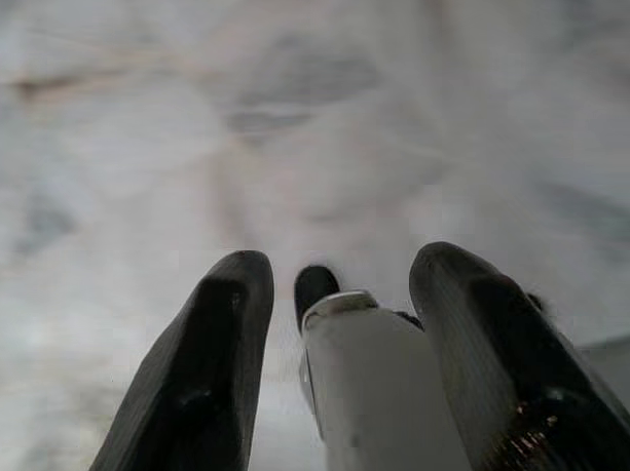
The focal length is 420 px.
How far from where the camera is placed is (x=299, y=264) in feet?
2.286

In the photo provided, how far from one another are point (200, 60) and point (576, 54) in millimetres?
713

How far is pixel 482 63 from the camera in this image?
79.0 cm

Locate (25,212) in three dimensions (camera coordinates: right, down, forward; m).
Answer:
(-0.523, -0.041, 0.748)

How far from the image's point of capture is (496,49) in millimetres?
794

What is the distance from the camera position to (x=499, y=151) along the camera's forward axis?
30.68 inches

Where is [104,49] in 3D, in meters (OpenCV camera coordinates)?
(-0.398, -0.352, 0.781)

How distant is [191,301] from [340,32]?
809 mm

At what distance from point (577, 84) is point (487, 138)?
0.680 ft

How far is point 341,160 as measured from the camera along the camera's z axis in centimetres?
74.2

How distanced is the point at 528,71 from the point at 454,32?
16.0 cm

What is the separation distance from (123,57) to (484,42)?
0.684m

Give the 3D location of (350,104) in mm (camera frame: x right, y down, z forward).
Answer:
(65, -240, 760)

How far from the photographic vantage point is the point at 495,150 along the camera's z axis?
779 millimetres

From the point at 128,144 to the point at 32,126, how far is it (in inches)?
7.55

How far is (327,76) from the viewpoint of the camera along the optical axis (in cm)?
76.4

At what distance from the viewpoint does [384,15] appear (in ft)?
2.578

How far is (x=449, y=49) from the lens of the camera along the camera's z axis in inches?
31.06
